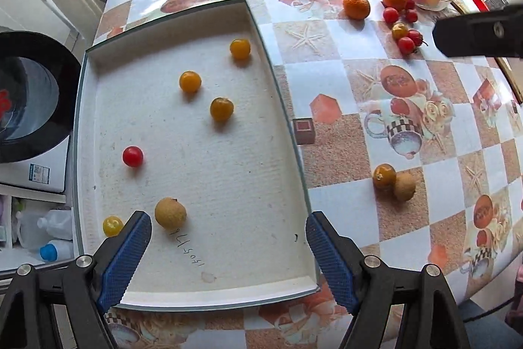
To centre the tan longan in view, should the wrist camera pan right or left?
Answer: Left
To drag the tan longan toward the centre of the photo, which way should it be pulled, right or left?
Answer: Right
